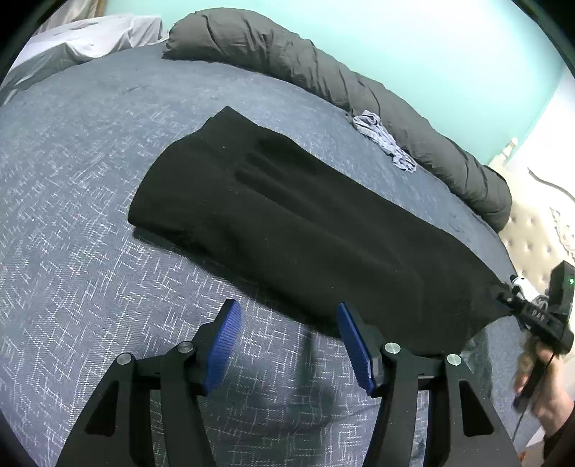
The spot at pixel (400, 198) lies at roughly 0.381 m from the camera.
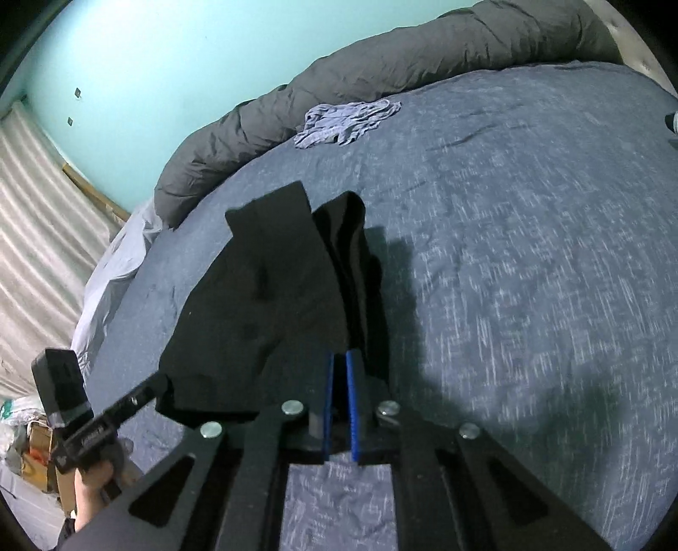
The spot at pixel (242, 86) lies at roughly 0.778 m from the camera.
